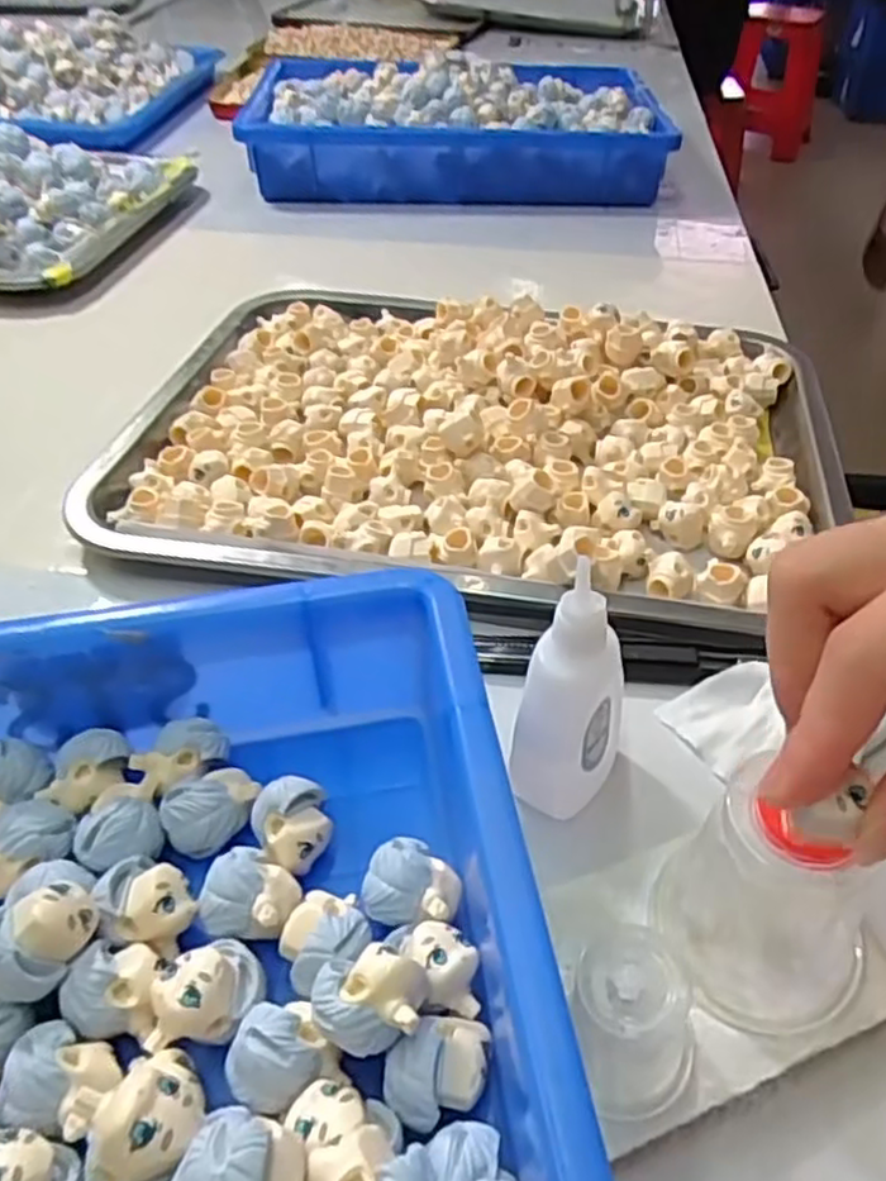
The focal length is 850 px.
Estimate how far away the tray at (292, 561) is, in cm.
44.4
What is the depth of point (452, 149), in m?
0.77
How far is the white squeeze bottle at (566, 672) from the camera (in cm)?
26.5
